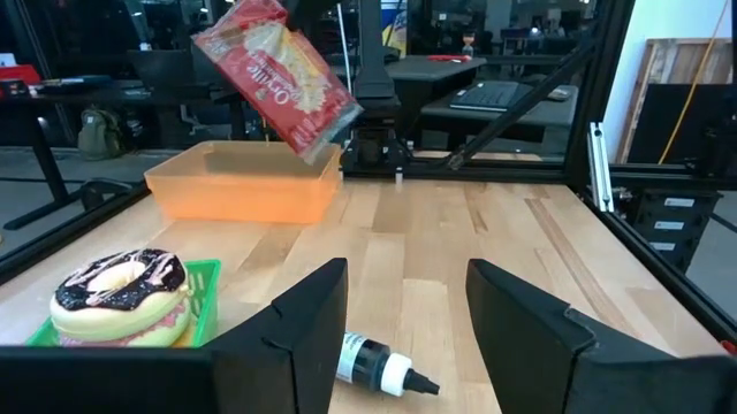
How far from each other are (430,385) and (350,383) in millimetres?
60

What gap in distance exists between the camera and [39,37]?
10.234 ft

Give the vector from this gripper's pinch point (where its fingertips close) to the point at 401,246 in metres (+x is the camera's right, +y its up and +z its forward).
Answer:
(0.028, -0.027, 0.369)

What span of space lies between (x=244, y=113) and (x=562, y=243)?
226.2 cm

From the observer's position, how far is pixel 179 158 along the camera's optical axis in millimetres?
605

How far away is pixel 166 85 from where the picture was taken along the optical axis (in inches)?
82.67

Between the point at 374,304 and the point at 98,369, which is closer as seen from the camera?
the point at 98,369

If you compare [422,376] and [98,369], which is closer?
[98,369]

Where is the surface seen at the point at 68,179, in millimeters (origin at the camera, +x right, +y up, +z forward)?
(-2445, 249, 2971)

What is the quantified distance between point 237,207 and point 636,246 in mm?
536

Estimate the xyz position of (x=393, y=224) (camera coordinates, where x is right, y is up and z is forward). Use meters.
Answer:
(0.030, -0.020, 0.532)

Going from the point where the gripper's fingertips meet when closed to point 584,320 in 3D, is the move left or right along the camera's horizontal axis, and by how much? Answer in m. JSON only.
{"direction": "right", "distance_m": 0.029}

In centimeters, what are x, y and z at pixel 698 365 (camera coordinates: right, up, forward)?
(3.4, -1.6, 3.9)

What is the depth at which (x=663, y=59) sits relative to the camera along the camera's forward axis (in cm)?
303.2

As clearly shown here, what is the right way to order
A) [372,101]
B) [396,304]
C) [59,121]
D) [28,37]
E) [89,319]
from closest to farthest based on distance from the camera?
[89,319] < [396,304] < [372,101] < [28,37] < [59,121]

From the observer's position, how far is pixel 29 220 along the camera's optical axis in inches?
93.76

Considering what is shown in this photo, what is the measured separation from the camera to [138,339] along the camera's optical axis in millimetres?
251

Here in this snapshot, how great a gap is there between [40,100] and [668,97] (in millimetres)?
4235

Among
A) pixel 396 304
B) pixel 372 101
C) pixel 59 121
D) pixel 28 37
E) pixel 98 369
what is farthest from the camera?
pixel 59 121

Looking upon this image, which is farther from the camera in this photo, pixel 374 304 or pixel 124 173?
pixel 124 173

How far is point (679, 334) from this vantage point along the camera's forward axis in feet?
1.110

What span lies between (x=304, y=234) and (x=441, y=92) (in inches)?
27.51

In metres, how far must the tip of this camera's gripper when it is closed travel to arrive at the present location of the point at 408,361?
0.194

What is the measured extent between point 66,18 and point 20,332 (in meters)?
4.048

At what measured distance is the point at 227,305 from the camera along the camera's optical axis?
1.232 feet

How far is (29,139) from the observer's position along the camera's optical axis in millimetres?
2373

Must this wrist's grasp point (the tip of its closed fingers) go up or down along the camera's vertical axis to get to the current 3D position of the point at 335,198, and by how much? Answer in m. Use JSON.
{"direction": "up", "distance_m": 0.040}
